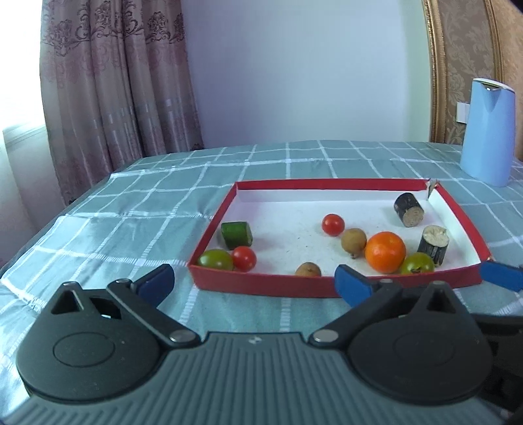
Along the camera's depth axis, the tray at 284,213 relative to the green tomato at 213,259 is farther.
As the camera sees it, getting the red tomato at 244,257 to the tray at 284,213 takes a move of 5 centimeters to the right, 4 centimeters up and 10 centimeters forward.
